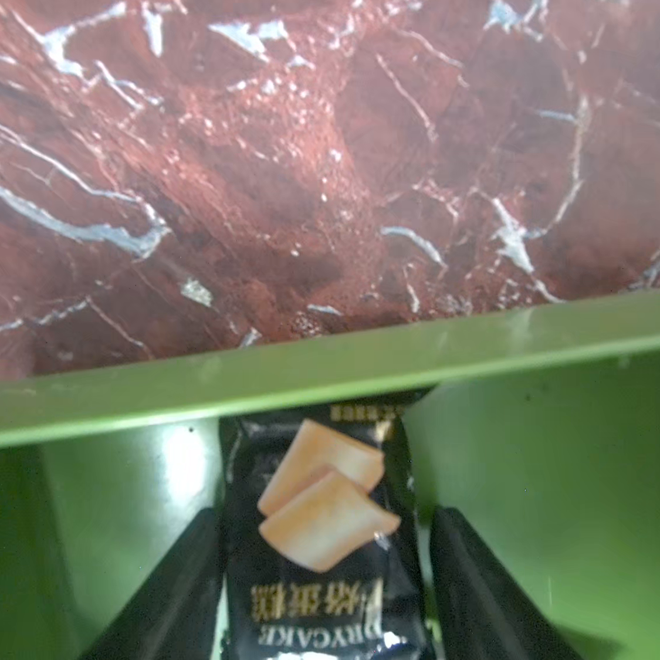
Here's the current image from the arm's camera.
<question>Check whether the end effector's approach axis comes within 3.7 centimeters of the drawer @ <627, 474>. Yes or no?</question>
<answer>No</answer>
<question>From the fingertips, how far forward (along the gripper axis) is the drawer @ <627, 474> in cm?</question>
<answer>1.2</answer>
